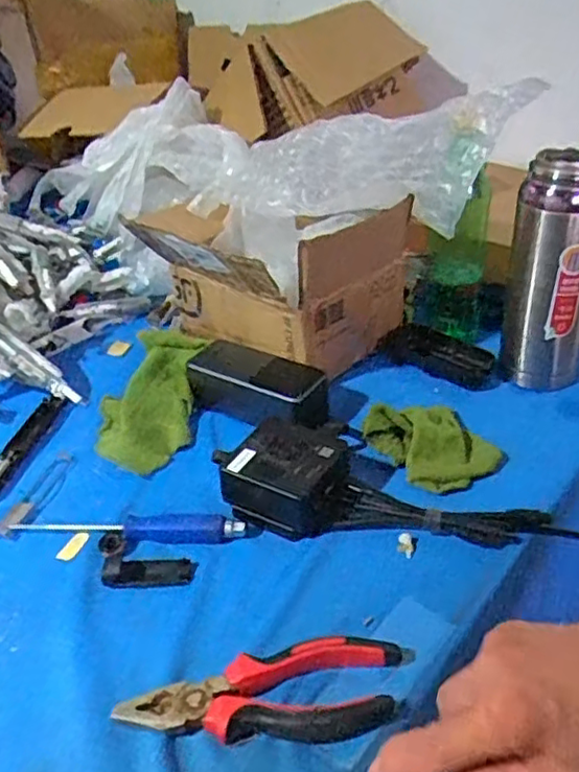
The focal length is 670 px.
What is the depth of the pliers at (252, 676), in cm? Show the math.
Edges: (113, 707), (396, 707)
Actual size across the line of sight ≈ 16.8 cm
Size in pixels = 396 − 113 = 283 px
Depth = focal length × actual size / size in pixels = 670 × 16.8 / 283 = 39.8 cm
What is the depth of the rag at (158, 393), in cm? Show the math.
Edges: (161, 329), (139, 475)
Actual size across the line of sight ≈ 14.1 cm
Size in pixels = √((161 − 139)² + (475 − 329)²) = 148 px
Depth = focal length × actual size / size in pixels = 670 × 14.1 / 148 = 63.8 cm
